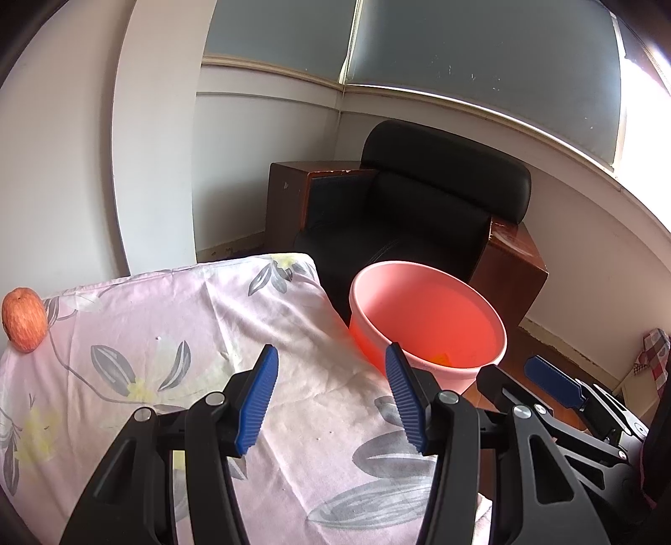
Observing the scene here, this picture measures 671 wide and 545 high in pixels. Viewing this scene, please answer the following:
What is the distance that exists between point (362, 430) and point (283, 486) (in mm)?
86

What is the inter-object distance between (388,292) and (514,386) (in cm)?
31.2

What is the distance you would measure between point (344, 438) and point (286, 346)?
11.6 cm

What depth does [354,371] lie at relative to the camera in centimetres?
25.1

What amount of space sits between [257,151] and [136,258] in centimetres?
75.5

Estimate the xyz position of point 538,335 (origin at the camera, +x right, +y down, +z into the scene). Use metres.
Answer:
(1.161, 0.285, 1.100)

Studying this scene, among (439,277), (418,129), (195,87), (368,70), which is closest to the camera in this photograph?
(439,277)

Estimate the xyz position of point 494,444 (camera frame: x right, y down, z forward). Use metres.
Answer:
(0.053, 0.053, 0.061)

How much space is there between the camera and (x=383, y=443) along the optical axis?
190 millimetres

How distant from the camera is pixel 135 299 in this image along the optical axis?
0.266m

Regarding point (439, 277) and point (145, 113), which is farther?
point (145, 113)

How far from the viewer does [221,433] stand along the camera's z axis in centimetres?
6.4

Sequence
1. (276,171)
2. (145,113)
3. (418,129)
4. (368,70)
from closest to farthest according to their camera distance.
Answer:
(145,113) < (276,171) < (418,129) < (368,70)

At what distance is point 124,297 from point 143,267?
0.589 m

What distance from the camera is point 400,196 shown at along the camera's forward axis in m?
1.035

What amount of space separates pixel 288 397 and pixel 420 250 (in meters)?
0.753

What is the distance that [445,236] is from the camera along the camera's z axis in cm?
96.0

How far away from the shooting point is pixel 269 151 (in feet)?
3.780

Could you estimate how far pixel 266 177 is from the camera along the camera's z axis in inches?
48.53

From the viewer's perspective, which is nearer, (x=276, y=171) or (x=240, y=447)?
(x=240, y=447)

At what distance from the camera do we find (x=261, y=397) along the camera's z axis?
9.1 cm

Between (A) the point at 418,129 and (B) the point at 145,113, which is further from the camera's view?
(A) the point at 418,129

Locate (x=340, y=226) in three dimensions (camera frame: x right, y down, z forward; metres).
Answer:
(0.025, -0.205, 0.898)
